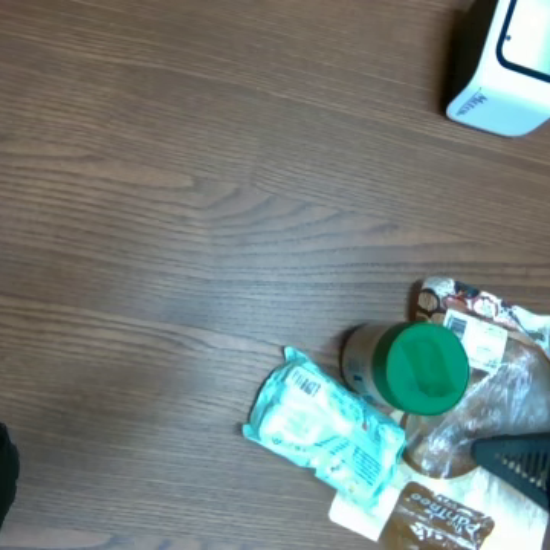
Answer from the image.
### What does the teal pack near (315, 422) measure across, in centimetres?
Around 6.8 centimetres, I'd say.

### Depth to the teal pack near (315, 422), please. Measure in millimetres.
The teal pack near (315, 422) sits about 389 millimetres away.

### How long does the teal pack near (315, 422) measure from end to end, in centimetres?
My estimate is 12.1 centimetres.

